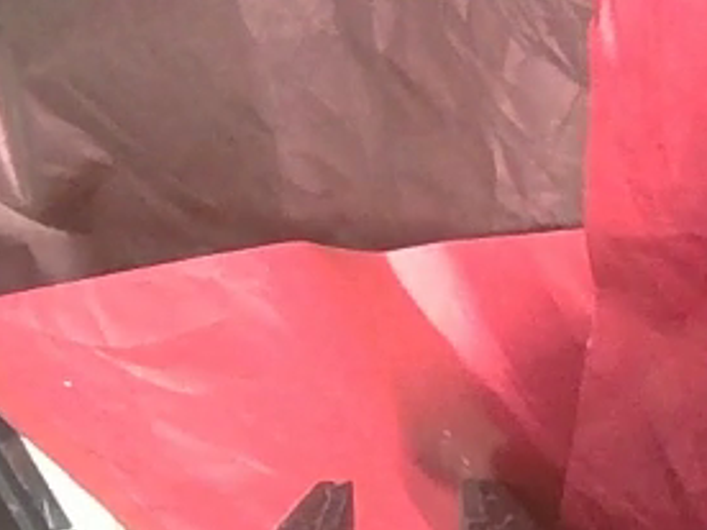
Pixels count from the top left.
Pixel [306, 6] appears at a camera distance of 0.146 m.
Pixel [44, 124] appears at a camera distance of 0.208 m.
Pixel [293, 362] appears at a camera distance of 0.163 m.
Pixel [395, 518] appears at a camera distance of 0.158 m.
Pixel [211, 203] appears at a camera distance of 0.180 m.
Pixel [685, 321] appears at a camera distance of 0.108 m.
